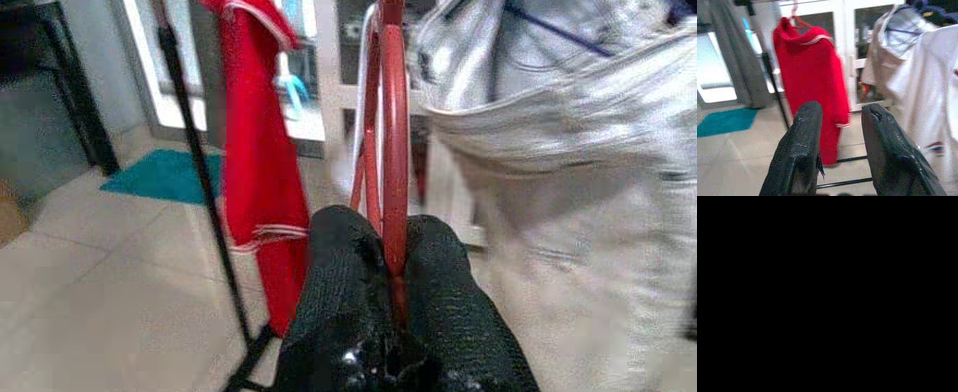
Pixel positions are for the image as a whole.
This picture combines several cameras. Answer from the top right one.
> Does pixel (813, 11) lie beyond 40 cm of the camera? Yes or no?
yes
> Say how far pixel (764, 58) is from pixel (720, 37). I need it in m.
0.805 m
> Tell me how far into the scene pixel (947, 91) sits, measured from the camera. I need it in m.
0.359 m
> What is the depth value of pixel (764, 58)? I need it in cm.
55.5 cm
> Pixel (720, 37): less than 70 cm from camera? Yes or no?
no
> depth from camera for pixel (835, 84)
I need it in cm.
47.0 cm
